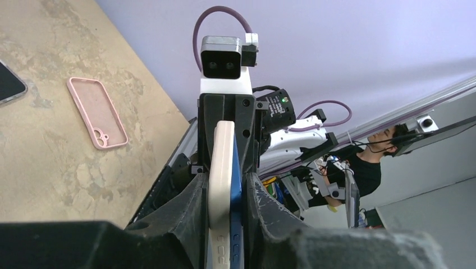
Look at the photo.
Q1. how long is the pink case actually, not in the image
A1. 15.5 cm.

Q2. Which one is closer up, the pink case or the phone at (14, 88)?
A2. The phone.

